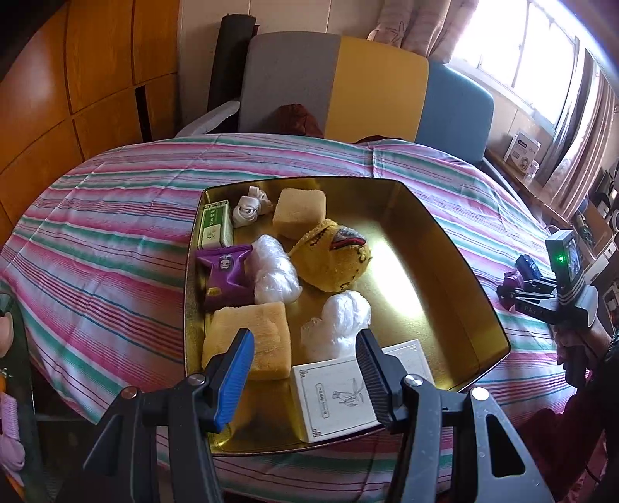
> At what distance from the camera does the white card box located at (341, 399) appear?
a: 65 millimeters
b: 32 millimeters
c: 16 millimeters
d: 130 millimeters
d
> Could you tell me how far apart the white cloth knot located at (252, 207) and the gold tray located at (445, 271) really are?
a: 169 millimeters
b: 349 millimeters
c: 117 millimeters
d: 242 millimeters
d
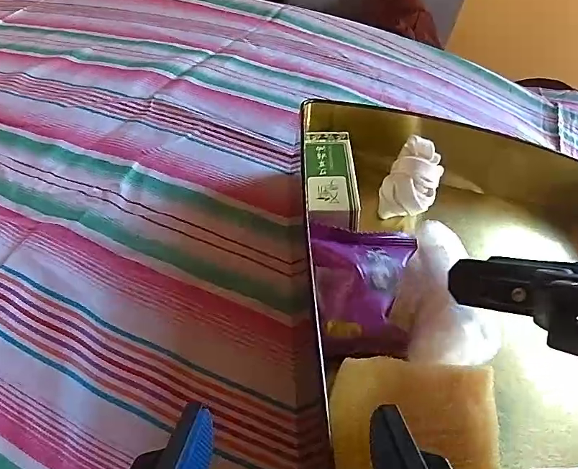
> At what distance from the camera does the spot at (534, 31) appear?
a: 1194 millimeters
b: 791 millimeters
b
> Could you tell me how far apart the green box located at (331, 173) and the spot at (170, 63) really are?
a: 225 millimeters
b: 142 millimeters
a
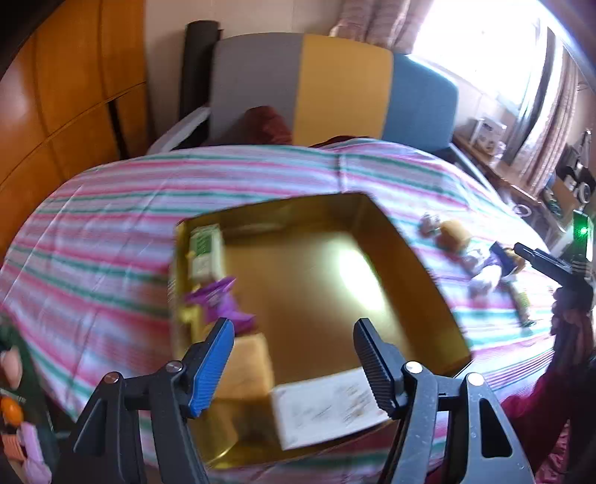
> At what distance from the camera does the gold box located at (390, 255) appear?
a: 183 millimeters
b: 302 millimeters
b
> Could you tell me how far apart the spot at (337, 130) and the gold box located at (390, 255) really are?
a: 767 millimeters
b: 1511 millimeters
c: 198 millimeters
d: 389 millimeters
a
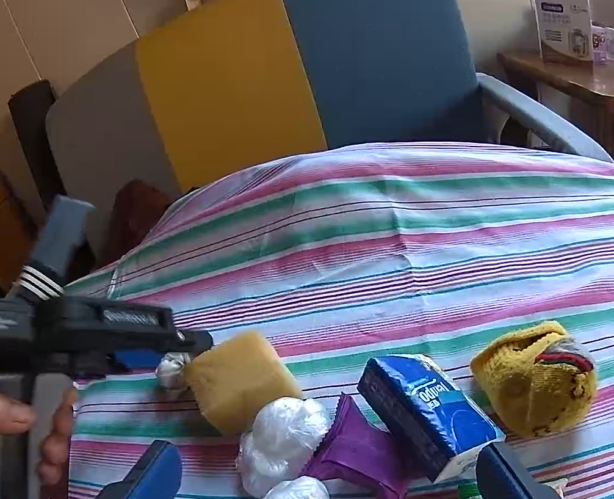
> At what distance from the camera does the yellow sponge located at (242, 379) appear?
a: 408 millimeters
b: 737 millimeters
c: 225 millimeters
c
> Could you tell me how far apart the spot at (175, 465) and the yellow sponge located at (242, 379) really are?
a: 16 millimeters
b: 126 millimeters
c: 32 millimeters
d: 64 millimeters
b
